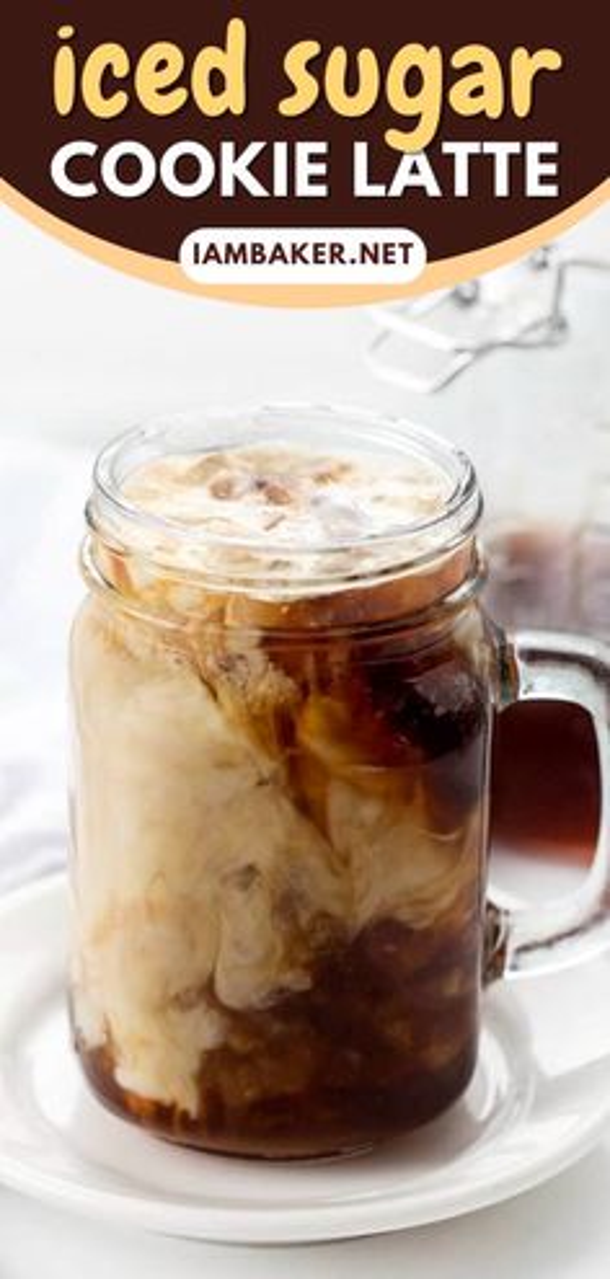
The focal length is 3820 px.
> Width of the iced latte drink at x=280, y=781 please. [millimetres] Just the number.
74
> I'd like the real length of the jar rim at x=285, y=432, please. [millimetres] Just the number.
74
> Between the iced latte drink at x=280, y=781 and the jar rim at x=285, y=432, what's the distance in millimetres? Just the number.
86
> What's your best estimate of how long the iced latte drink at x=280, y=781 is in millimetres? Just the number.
137
